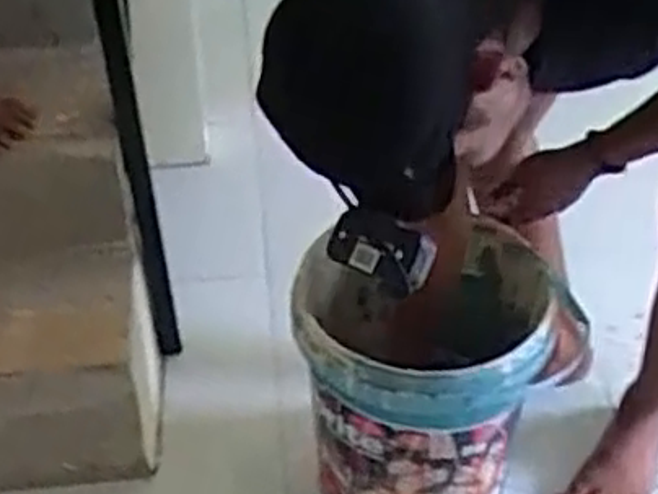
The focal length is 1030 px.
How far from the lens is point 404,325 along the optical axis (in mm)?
1416

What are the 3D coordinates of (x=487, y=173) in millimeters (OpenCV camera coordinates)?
(193, -89, 1262)

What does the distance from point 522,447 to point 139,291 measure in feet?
1.889

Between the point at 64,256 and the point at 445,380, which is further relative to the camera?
the point at 64,256

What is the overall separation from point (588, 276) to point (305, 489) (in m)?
0.495

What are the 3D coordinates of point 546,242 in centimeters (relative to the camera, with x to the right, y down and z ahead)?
(26.4, -0.6, 127.1)

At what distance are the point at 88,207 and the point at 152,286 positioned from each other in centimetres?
21.9

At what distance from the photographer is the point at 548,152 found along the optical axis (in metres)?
1.207

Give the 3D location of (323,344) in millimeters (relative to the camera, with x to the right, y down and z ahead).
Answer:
(-7, 113, 1199)

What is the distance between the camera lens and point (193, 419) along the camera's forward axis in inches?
61.03

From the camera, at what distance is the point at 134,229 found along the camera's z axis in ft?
4.673

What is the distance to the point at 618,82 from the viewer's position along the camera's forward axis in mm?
1058

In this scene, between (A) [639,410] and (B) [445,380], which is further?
(A) [639,410]

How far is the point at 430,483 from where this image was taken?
1.277m

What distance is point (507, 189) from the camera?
1274mm

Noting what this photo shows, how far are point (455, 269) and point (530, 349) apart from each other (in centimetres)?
18.1

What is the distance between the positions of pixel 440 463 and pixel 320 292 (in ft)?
1.037

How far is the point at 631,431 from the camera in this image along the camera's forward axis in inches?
55.06

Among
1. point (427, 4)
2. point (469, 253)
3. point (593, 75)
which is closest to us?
point (427, 4)

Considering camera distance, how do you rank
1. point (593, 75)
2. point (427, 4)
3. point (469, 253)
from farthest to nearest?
point (469, 253), point (593, 75), point (427, 4)

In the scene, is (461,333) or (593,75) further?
(461,333)

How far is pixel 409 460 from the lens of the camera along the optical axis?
4.098 feet

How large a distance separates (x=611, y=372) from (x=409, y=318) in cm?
46.1
